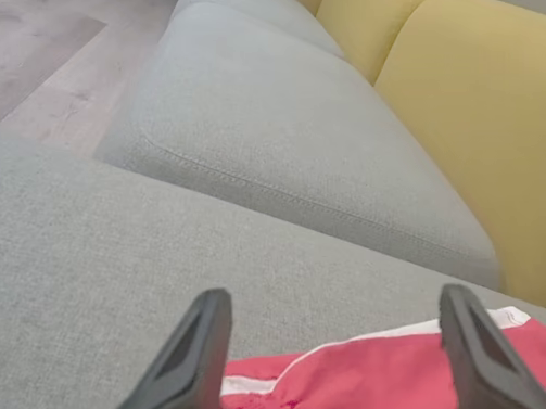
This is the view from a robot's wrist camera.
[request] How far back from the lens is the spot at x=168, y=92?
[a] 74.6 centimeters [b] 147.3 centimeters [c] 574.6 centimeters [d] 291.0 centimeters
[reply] [a] 74.6 centimeters
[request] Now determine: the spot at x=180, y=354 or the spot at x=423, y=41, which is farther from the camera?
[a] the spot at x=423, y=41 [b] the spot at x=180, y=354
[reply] [a] the spot at x=423, y=41
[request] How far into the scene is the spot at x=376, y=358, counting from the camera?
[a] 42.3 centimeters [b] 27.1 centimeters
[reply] [b] 27.1 centimeters
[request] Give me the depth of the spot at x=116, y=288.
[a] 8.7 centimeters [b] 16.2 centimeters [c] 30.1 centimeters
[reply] [c] 30.1 centimeters
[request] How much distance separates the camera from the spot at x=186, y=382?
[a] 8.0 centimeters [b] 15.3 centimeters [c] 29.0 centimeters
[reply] [a] 8.0 centimeters
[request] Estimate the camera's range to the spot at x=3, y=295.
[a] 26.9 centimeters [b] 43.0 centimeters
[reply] [a] 26.9 centimeters
